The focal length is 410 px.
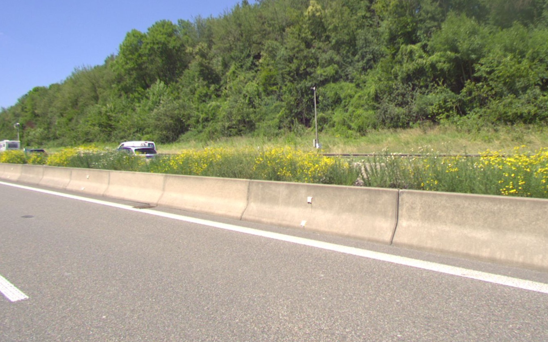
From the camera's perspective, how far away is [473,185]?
6.16 metres

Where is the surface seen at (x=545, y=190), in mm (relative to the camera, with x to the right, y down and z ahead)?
(3768, 273, 5407)

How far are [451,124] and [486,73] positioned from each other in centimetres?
458

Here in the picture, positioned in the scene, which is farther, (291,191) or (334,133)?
(334,133)

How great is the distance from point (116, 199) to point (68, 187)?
14.4ft

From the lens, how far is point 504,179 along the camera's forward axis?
18.6ft

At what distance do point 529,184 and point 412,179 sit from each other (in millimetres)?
2079

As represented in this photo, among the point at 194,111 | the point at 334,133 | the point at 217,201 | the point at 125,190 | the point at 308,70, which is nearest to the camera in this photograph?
the point at 217,201

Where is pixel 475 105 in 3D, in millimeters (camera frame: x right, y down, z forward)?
(14467, -4542, 28003)

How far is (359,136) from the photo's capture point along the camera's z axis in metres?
37.9

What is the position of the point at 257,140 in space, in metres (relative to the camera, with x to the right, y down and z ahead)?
(-1.72, -3.28, 45.11)

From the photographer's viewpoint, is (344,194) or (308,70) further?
(308,70)

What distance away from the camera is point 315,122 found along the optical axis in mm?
42018

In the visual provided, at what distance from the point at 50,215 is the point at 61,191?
6509 mm

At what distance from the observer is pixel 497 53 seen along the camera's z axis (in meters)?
28.4

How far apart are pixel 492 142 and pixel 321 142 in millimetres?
15180

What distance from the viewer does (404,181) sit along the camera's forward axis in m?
7.39

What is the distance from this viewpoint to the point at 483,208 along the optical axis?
520cm

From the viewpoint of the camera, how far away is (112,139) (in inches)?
3239

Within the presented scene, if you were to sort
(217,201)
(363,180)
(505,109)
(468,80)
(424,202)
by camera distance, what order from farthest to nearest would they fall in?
(468,80), (505,109), (217,201), (363,180), (424,202)

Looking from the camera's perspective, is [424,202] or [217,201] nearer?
[424,202]

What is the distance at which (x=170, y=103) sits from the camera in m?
70.1

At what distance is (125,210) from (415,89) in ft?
102
